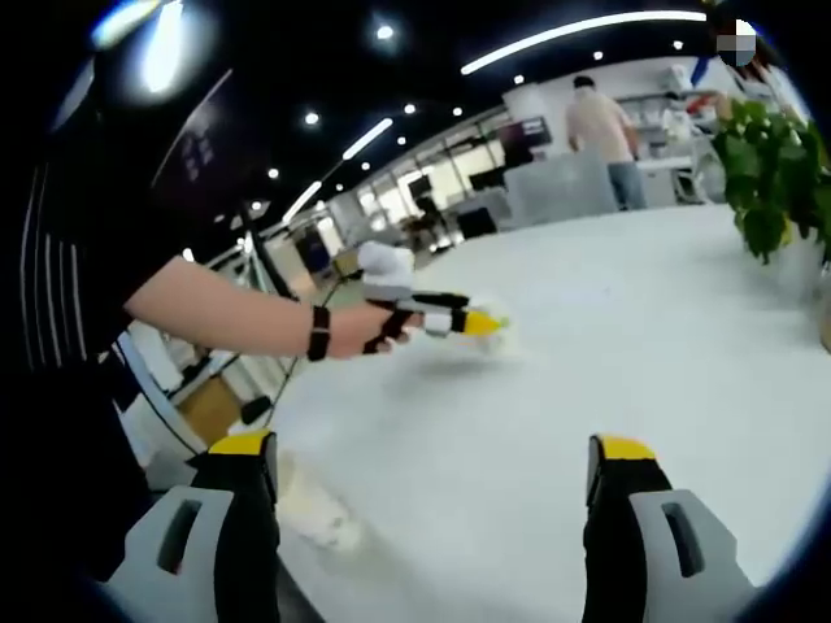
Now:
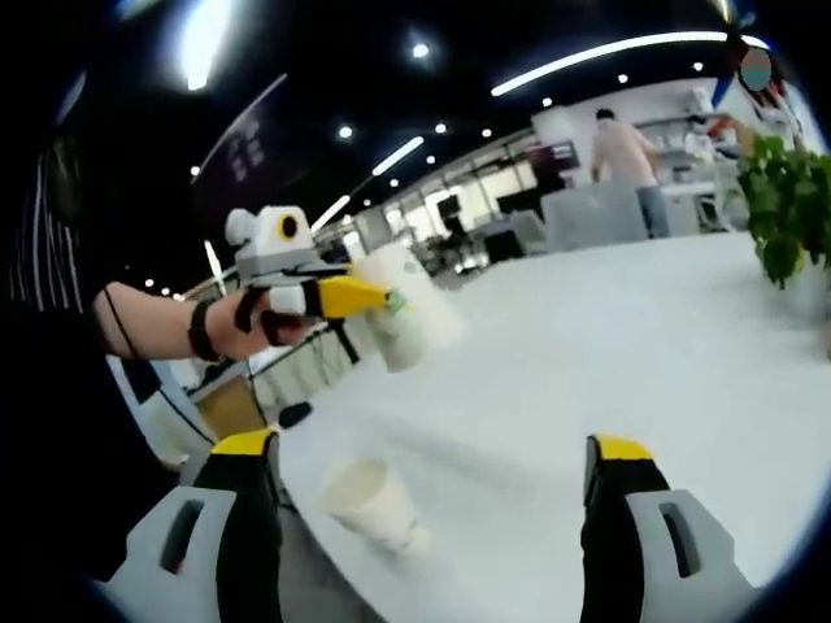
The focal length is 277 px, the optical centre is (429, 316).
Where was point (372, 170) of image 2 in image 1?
[342, 155]
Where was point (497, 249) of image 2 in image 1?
[470, 227]
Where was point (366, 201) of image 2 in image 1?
[339, 186]
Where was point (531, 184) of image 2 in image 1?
[502, 161]
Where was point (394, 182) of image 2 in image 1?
[365, 165]
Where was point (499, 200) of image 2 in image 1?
[471, 178]
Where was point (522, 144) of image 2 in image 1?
[494, 122]
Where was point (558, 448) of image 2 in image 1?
[503, 446]
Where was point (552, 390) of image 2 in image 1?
[502, 378]
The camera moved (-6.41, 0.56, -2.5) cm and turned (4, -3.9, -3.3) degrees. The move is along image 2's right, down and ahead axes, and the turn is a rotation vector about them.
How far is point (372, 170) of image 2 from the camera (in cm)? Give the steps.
In image 1: (342, 155)
Lens distortion: too large to triangulate
Depth by eye ≈ 452.8 cm
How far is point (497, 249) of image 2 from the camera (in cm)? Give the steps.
In image 1: (470, 227)
Lens distortion: small
With the camera's turn undone = (470, 227) rotated by (-4, 3.9, 3.3) degrees = (493, 250)
Disparity in x = 493 - 497 = -4 px, too small to triangulate
Depth by eye ≈ 445.1 cm
